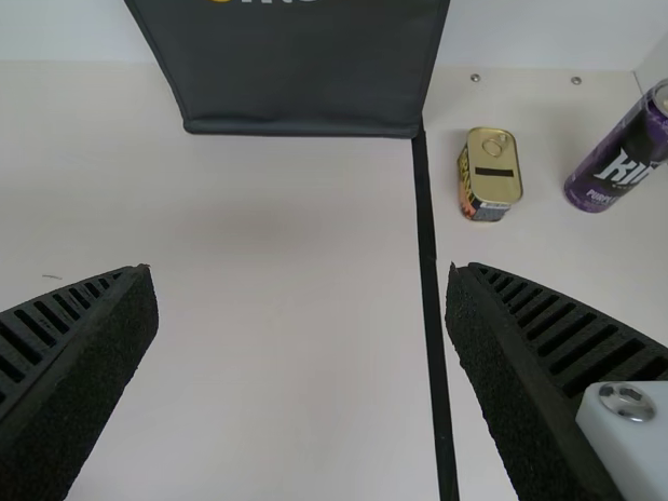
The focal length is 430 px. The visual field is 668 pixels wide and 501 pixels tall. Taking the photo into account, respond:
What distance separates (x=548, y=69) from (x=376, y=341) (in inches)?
18.29

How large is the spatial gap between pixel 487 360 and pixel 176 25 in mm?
434

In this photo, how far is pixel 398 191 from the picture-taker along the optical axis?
0.505m

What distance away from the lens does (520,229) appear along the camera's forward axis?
0.487 meters

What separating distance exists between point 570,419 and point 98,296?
9.8 cm

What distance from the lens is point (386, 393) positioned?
1.347 ft

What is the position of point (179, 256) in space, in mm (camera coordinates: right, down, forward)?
(-170, 7, 465)

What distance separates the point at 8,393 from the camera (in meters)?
0.068

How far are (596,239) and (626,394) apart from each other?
0.496 metres

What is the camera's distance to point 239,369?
41.7 cm

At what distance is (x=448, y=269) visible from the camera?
0.465m

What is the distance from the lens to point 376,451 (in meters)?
0.389

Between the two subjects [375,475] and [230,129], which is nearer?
[375,475]

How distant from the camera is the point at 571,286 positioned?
0.460 metres

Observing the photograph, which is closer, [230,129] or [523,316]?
[523,316]

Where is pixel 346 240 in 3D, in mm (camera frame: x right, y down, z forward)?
(15, -11, 477)

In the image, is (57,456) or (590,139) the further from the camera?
(590,139)

